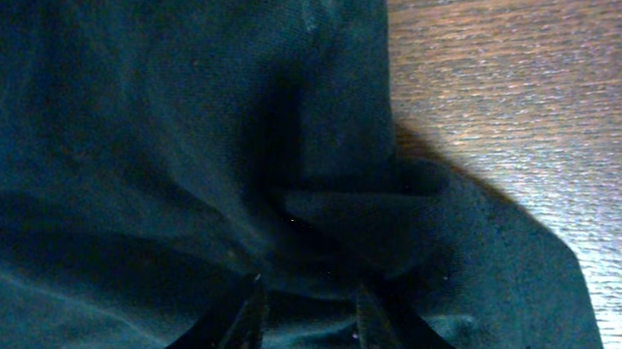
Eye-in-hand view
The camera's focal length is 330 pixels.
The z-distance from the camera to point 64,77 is 3.9 inches.
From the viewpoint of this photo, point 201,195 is 3.8 inches away.
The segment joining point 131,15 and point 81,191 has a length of 2.3 inches.
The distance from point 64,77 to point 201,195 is 2.2 inches.
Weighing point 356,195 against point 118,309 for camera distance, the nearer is point 356,195.
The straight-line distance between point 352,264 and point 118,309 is 3.2 inches.
